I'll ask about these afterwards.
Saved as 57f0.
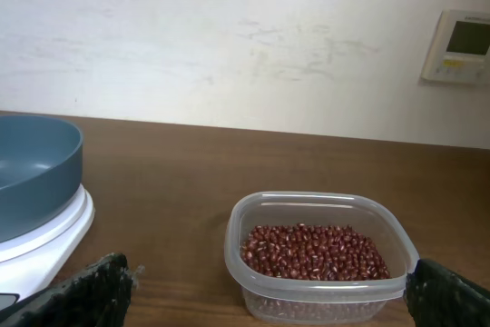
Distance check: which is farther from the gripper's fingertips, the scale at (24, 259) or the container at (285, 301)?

the scale

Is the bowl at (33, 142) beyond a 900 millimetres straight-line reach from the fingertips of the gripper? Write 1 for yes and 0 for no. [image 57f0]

0

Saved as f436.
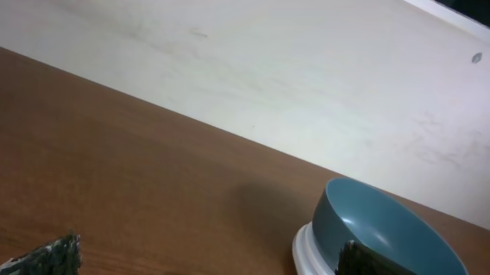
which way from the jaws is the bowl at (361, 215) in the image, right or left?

right

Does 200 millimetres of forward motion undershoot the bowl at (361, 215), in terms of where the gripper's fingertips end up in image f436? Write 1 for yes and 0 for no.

1

